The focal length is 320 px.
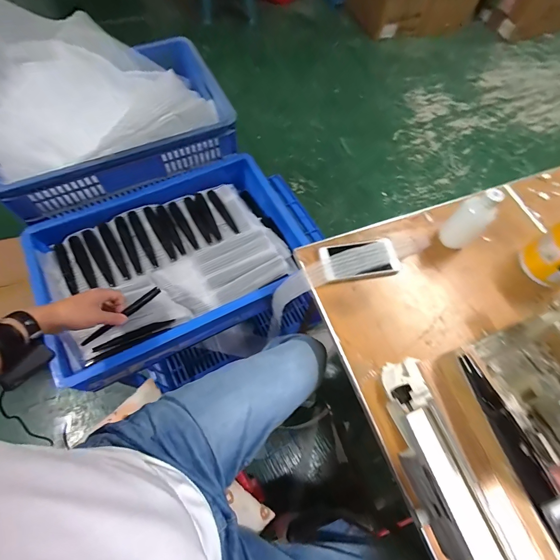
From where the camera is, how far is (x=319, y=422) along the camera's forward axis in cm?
113.1

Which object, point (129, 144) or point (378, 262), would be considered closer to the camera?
point (378, 262)

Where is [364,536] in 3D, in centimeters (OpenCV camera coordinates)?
(15.7, 47.9, 59.1)

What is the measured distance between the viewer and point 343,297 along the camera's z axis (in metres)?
0.609

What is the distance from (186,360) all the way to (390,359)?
833 mm

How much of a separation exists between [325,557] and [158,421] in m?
0.359

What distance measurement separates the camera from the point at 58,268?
29.37 inches

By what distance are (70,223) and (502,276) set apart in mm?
995

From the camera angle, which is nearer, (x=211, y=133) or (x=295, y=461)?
(x=211, y=133)

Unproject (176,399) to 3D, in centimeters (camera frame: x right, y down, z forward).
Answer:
(-18.3, 21.2, 56.3)

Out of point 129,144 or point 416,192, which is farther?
point 416,192

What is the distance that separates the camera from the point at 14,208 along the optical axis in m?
0.709

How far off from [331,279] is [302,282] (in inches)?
2.23

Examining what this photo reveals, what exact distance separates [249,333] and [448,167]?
1374 mm

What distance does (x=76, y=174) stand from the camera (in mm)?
707

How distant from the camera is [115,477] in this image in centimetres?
32.9

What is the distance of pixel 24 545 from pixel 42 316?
0.381 meters

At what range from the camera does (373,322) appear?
602 millimetres

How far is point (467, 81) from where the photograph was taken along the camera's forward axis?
2144 millimetres

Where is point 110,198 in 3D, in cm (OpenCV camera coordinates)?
(-43.2, -20.8, 80.7)

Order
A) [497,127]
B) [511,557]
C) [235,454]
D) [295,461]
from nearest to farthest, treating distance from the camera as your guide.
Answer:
[511,557]
[235,454]
[295,461]
[497,127]

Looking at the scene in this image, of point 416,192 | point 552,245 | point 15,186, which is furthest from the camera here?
point 416,192

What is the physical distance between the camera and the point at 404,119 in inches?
72.40
